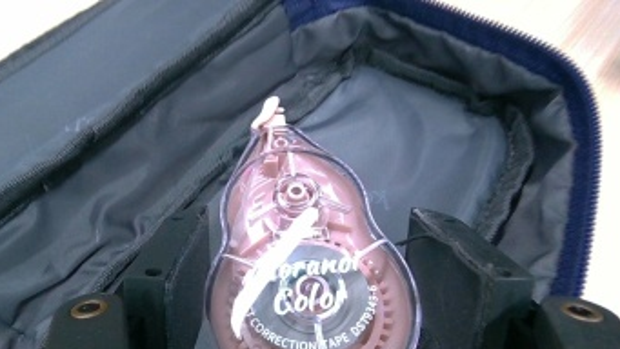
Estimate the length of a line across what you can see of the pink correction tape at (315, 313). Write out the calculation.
Real span ≈ 4.0 cm
Edge pixels: (207, 313), (372, 221)
Span in the image = √((372 − 207)² + (313 − 221)²) = 189 px
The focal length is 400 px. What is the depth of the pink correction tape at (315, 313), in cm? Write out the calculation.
Distance = focal length × real span / span in the image = 400 × 4.0 / 189 = 8.5 cm
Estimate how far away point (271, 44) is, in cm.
16.3
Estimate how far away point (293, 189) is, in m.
0.088
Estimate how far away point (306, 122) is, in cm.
17.4
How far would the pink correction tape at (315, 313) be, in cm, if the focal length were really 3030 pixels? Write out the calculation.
Distance = focal length × real span / span in the image = 3030 × 4.0 / 189 = 64.1 cm
